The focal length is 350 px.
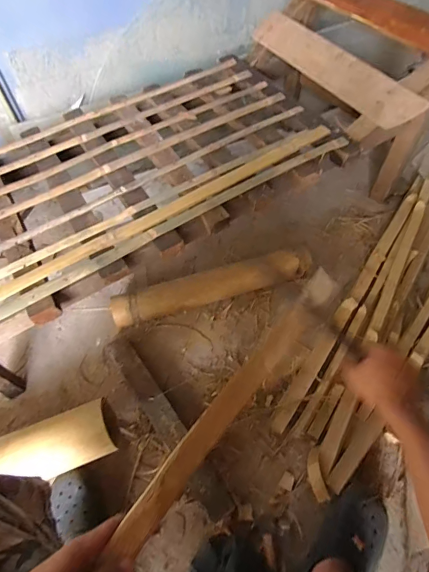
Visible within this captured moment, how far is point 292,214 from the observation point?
1237mm

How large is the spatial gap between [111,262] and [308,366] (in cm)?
55.7

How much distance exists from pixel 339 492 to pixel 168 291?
0.638m

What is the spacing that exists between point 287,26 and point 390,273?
2.726 ft

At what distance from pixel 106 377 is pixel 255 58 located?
1104 millimetres

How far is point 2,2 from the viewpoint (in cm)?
107.8

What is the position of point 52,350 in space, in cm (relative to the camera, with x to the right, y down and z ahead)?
(-46.0, 18.3, 100.3)

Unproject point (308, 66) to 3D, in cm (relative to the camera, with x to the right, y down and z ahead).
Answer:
(28.5, -66.8, 107.3)

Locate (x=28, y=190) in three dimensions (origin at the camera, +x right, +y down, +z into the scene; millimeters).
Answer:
(-493, -253, 934)

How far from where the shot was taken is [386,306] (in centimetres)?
97.8

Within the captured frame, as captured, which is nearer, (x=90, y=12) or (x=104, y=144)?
(x=104, y=144)

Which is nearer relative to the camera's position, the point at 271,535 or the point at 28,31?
the point at 271,535

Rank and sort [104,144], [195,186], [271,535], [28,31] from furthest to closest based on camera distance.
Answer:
[28,31]
[104,144]
[195,186]
[271,535]

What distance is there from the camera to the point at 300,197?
1.271 m

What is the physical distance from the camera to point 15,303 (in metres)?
0.730

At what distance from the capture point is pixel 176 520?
2.509 ft

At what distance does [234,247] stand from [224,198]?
353 millimetres

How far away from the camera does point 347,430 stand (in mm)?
817

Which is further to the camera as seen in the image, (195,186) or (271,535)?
(195,186)

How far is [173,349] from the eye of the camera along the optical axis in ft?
3.179

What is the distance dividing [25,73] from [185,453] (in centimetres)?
137.9

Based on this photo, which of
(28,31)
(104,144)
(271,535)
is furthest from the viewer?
(28,31)

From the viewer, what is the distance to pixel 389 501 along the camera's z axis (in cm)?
75.9
